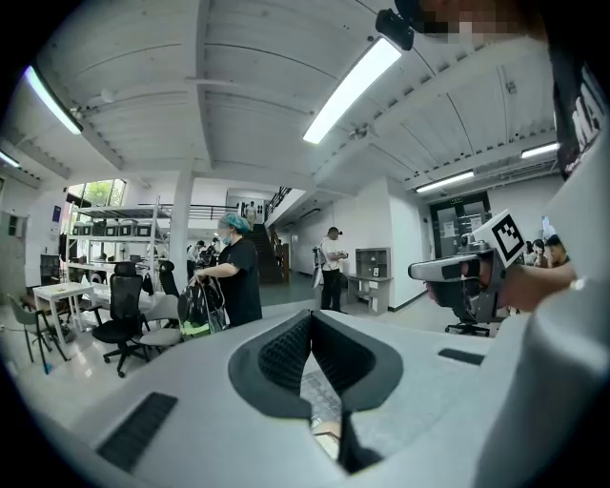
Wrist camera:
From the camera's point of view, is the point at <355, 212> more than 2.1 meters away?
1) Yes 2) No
1
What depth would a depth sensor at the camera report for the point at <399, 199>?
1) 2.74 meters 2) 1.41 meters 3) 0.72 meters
1
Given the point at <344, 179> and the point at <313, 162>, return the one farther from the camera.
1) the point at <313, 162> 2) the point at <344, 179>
2
